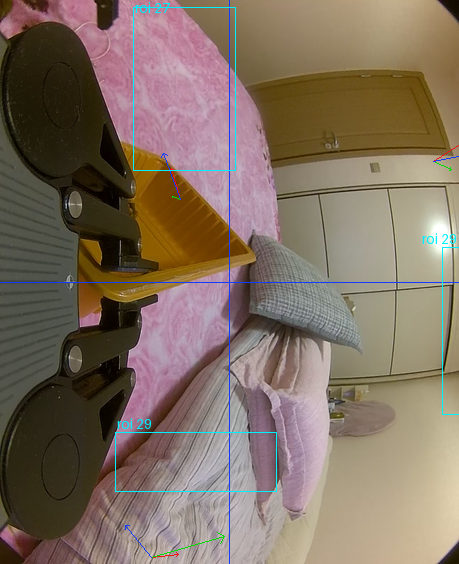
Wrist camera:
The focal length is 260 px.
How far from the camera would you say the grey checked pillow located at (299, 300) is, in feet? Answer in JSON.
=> {"estimate_ft": 2.1}
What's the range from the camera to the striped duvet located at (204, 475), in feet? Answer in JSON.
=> {"estimate_ft": 0.9}
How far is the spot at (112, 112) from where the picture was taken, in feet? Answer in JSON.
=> {"estimate_ft": 1.0}
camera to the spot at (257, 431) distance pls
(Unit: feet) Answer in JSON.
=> {"estimate_ft": 1.5}
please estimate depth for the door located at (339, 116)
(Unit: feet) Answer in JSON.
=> {"estimate_ft": 5.8}
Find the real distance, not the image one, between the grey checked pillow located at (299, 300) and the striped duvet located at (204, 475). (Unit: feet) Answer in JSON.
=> {"estimate_ft": 1.6}
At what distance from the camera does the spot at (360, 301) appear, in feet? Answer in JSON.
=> {"estimate_ft": 6.7}
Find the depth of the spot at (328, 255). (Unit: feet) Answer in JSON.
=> {"estimate_ft": 6.9}
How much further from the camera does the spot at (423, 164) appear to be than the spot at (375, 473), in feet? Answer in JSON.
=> {"estimate_ft": 1.7}
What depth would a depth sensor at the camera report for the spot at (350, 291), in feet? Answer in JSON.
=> {"estimate_ft": 6.8}
